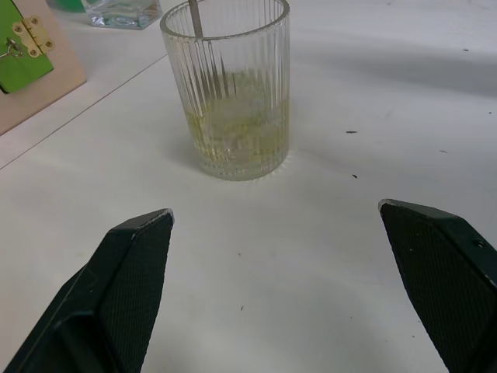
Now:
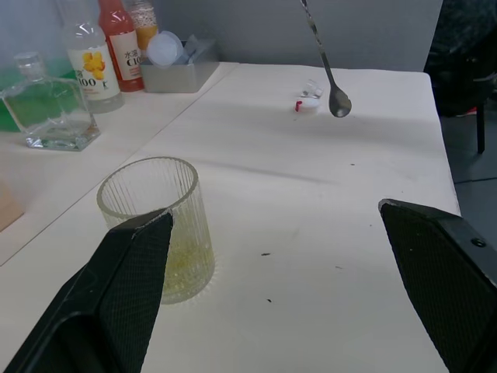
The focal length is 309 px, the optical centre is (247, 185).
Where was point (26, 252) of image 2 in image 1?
[88, 115]
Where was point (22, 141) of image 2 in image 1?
[87, 21]
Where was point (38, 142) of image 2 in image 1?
[101, 20]
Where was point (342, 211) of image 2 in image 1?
[449, 101]
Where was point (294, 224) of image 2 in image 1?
[385, 109]
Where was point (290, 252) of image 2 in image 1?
[379, 135]
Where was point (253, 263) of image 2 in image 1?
[333, 143]
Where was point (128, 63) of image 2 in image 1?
out of view
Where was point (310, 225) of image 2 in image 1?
[405, 112]
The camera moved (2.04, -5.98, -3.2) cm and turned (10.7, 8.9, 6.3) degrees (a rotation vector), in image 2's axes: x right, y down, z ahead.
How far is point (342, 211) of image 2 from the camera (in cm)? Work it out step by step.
Same point in image 1: (449, 101)
Lens distortion: small
With the camera's turn undone = (449, 101) rotated by (-10.7, -8.9, -6.3) degrees = (375, 148)
Disparity in y = 148 - 211 = -63 px
Pixels from centre = 148 - 185 = -37 px
Depth = (focal length * move down - pixels from centre * move ahead) / disparity = (309 * (-5.98) - (-37) * (-3.2)) / (-63) = (-1847.82 - 118.4) / (-63) = -1966.22 / (-63) = 31.2 cm
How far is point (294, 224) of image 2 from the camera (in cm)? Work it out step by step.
Same point in image 1: (385, 109)
Lens distortion: small
With the camera's turn undone = (385, 109) rotated by (-10.7, -8.9, -6.3) degrees = (322, 160)
Disparity in y = 160 - 224 = -64 px
Pixels from centre = 160 - 185 = -25 px
Depth = (focal length * move down - pixels from centre * move ahead) / disparity = (309 * (-5.98) - (-25) * (-3.2)) / (-64) = (-1847.82 - 80) / (-64) = -1927.82 / (-64) = 30.1 cm
